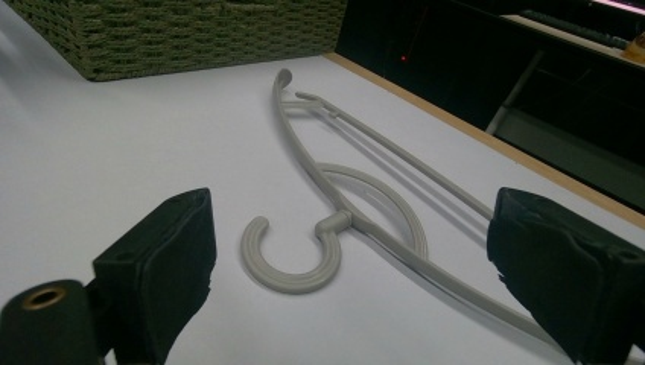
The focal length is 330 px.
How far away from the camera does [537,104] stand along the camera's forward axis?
153.8cm

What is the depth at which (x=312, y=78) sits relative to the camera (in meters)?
0.461

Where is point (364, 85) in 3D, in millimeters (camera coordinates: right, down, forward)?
(63, -143, 492)

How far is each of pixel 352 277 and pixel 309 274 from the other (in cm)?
2.9

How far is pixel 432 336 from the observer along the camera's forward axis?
0.194 metres

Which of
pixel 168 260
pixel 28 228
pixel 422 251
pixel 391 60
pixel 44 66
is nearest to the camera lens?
pixel 168 260

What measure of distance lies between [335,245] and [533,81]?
63.82 inches

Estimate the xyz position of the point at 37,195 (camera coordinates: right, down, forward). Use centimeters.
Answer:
(-17.6, 0.8, 20.3)

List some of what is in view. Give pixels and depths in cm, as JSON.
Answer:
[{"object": "hook", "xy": [294, 282], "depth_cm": 19.8}]

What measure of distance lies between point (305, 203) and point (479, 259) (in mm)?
143

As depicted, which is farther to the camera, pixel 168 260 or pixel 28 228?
pixel 28 228

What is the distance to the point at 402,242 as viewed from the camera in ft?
0.774

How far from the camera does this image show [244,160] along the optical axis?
11.07 inches

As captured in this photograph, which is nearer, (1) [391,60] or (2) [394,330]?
(2) [394,330]

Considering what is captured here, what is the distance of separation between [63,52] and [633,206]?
200.4 centimetres

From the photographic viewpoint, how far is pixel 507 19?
103.3cm

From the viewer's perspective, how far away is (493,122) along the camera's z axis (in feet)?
5.198

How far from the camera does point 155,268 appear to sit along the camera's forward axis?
61 millimetres
